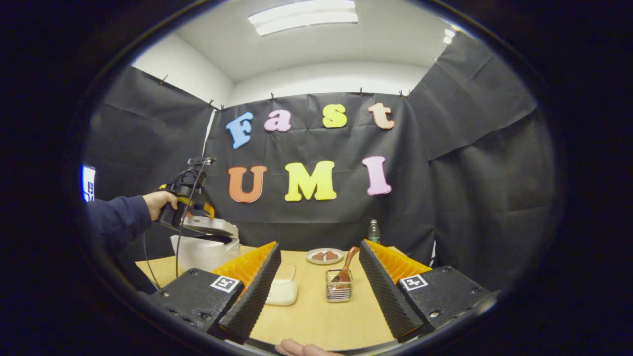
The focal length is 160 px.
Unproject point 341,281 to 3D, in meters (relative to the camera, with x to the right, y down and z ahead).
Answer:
(0.070, 0.334, 0.375)

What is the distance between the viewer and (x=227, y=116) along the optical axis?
1185 mm

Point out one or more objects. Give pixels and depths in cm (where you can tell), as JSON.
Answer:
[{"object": "wire chopstick holder", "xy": [339, 291]}, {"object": "wooden spoon", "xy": [346, 262], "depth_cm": 44.8}, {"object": "lid", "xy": [210, 226], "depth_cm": 44.6}, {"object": "wooden table", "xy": [316, 322]}]

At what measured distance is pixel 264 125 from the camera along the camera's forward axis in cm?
120.9

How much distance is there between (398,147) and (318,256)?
40.12 inches

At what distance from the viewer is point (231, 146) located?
114.5 cm

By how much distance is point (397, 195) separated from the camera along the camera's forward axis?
3.334 ft

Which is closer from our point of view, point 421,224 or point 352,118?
point 421,224

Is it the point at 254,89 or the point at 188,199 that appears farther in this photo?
the point at 254,89

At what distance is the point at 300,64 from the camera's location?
1.74m

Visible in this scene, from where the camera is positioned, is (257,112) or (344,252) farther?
(257,112)

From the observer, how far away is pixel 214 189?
105.0 cm

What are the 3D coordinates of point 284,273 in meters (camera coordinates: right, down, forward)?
(-0.143, 0.450, 0.569)

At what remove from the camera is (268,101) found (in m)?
1.25

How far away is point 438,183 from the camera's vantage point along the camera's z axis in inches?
35.41

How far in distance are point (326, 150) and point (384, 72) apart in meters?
1.82

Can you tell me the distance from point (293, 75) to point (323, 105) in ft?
3.25

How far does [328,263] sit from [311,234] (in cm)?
37.0
